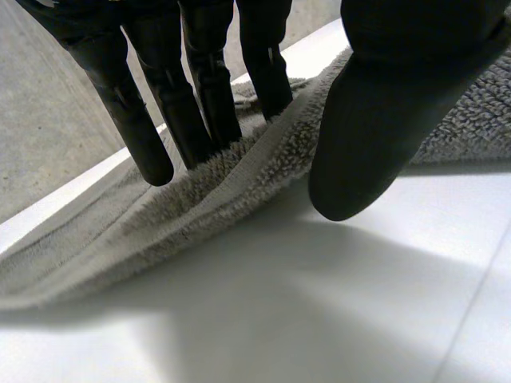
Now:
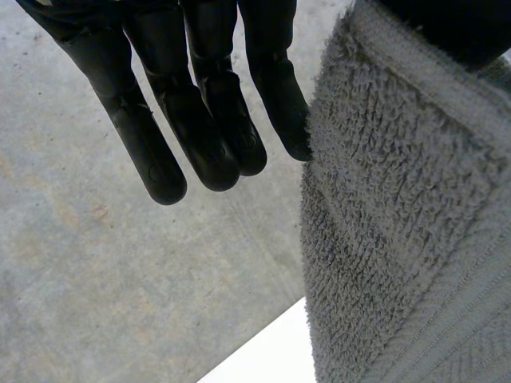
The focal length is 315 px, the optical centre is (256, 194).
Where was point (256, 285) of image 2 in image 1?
[51, 118]
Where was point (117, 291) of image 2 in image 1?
out of view
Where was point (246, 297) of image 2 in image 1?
[33, 134]
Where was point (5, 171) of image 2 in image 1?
out of view
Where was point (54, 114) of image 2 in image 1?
out of view
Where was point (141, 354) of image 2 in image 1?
out of view
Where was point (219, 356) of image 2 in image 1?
out of view
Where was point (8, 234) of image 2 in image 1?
out of view
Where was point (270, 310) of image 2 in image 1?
[78, 158]
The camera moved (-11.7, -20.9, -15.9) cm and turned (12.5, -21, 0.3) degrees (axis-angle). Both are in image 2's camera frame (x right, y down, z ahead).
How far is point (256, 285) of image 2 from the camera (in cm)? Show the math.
In image 1: (51, 118)
Lens distortion: small
Without the rotation = (51, 118) rotated by (-12.5, 21, -0.3) degrees = (192, 195)
Parallax in y = 195 - 285 = -90 px
Pixels from centre = 195 - 194 = 1 px
Depth = (focal length * move down - pixels from centre * move ahead) / parallax = (315 * (-20.9) - 1 * (-15.9)) / (-90) = (-6583.5 - (-15.9)) / (-90) = -6567.6 / (-90) = 73.0 cm
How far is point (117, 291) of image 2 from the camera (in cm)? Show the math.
In image 1: out of view, so can't triangulate
Depth ~ 62.8 cm
